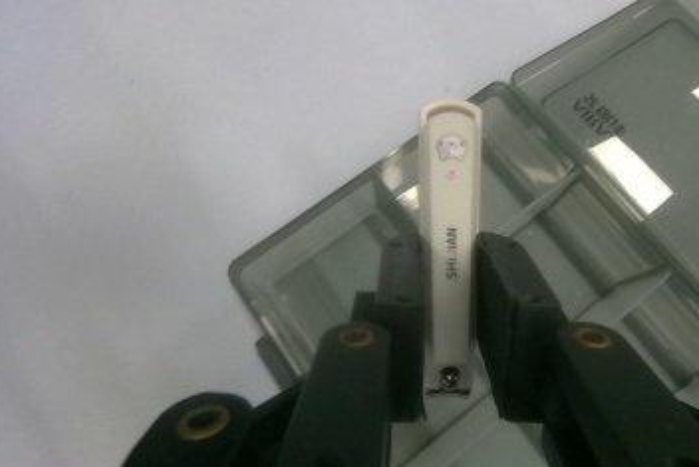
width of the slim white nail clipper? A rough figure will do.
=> roughly 1 centimetre
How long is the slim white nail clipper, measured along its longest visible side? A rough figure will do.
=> roughly 6 centimetres
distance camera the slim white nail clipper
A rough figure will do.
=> roughly 9 centimetres
